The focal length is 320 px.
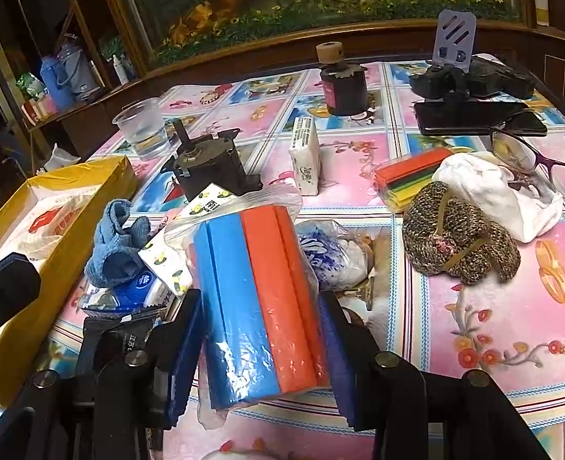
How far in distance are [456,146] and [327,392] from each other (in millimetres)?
267

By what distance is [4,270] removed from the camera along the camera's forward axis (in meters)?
0.09

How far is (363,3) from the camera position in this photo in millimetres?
1014

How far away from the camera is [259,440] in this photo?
5.44 inches

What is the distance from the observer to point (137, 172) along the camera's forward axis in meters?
0.41

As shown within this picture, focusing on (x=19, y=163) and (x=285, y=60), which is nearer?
(x=285, y=60)

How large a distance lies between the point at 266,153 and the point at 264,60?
3.490ft

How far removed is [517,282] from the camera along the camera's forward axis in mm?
164

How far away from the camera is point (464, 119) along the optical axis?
0.31 metres

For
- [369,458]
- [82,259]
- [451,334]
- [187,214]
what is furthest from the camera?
[82,259]

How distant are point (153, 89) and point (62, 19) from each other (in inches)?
41.45

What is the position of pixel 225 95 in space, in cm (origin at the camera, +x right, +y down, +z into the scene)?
(-11.1, -26.7, 58.6)

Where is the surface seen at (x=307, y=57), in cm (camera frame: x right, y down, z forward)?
(11.4, -70.3, 116.6)

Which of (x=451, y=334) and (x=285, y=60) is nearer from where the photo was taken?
(x=451, y=334)

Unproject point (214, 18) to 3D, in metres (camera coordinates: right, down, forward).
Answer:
(-0.284, -0.930, 1.154)

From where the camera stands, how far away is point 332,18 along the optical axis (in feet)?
3.54

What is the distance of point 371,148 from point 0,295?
1.068 feet

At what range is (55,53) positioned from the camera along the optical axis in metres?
1.34

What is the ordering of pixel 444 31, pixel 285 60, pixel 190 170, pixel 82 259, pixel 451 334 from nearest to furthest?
pixel 451 334 → pixel 190 170 → pixel 82 259 → pixel 444 31 → pixel 285 60

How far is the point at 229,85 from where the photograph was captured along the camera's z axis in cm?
63.6

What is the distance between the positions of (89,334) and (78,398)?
0.12 m

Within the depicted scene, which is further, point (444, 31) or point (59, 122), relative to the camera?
point (59, 122)

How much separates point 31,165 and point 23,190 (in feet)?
6.71
